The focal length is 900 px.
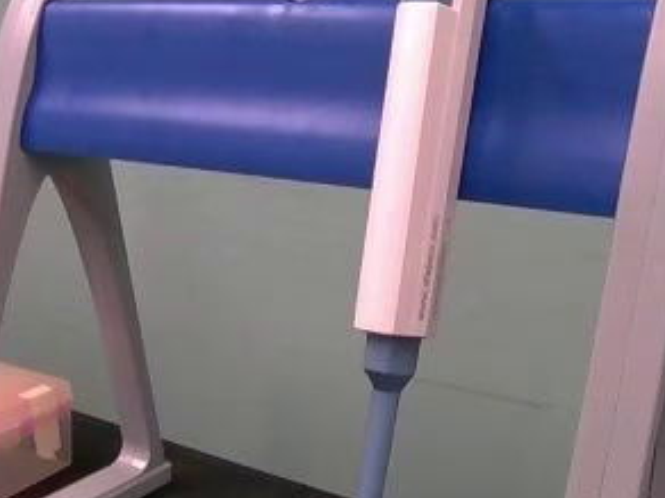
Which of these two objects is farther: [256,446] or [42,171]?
[256,446]

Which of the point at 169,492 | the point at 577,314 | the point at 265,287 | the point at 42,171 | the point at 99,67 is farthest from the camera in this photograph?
the point at 265,287

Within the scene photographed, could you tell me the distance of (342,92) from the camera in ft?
1.068

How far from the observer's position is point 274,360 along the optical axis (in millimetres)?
880

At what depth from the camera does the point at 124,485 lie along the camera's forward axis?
0.493m

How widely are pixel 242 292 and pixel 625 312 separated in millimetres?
641

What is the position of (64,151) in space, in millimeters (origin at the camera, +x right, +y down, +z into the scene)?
(-117, -43, 391)

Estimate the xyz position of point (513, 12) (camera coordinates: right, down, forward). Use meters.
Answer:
(0.058, -0.076, 0.299)

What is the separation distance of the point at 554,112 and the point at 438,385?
1.744ft

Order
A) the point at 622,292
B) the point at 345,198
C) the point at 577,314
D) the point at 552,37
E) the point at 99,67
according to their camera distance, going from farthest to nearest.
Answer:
the point at 345,198
the point at 577,314
the point at 99,67
the point at 552,37
the point at 622,292

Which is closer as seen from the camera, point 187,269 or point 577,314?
point 577,314

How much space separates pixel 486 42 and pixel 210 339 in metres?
0.661

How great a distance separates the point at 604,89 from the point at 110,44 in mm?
204

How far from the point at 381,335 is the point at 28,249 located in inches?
33.46

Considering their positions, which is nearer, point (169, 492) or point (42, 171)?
point (42, 171)

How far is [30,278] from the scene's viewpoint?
41.42 inches

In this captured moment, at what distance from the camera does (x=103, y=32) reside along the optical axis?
381 mm

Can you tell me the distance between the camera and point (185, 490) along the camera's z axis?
1.694ft

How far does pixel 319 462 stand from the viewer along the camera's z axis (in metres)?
0.874

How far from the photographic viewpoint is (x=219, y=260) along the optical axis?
0.889m

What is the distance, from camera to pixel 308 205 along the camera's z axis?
823mm

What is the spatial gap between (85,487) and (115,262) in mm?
129

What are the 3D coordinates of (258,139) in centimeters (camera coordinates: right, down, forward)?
(-2.8, -4.1, 34.2)
